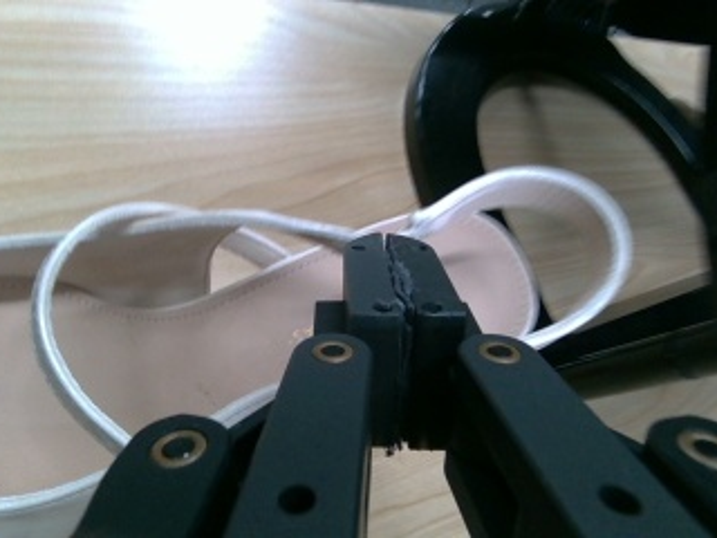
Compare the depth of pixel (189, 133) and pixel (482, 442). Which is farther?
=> pixel (189, 133)
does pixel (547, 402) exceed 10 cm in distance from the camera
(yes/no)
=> no
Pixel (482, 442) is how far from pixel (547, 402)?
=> approx. 1.5 cm
